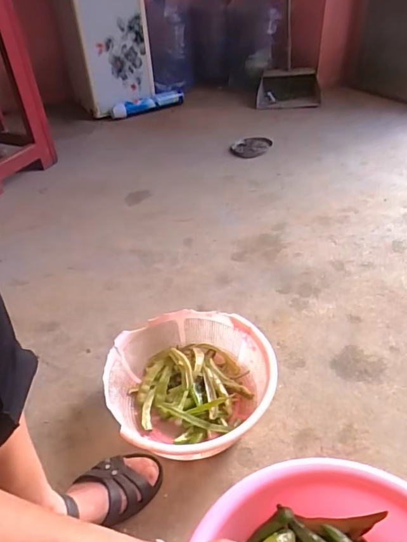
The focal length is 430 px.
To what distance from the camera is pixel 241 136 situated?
1622mm

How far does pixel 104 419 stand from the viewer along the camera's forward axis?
0.77 m

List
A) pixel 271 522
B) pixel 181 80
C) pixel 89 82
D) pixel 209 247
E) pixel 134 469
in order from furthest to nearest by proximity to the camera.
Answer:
pixel 181 80 > pixel 89 82 > pixel 209 247 > pixel 134 469 > pixel 271 522

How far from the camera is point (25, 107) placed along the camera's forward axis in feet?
4.56

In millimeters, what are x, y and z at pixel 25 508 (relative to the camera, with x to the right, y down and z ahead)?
(-112, 150, 272)

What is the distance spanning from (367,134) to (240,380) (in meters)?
1.24

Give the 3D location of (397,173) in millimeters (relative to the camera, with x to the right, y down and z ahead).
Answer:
(599, -301, 1334)

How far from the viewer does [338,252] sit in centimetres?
108.4

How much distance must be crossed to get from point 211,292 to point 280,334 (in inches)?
7.75

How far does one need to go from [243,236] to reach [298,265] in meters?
0.19

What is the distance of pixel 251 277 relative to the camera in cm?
103.1

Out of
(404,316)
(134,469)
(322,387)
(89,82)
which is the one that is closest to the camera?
(134,469)

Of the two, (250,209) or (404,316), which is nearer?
(404,316)

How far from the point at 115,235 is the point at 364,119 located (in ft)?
3.85

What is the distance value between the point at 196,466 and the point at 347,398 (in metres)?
0.29

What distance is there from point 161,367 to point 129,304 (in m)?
0.23

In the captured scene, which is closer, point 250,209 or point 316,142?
point 250,209

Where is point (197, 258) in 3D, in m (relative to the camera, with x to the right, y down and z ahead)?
(-0.015, -0.033, 1.098)

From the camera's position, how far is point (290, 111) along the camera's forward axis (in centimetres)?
182.2

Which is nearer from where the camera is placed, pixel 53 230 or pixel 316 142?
pixel 53 230

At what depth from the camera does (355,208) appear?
4.008ft

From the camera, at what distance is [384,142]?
159.1cm

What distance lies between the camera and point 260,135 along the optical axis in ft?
5.30
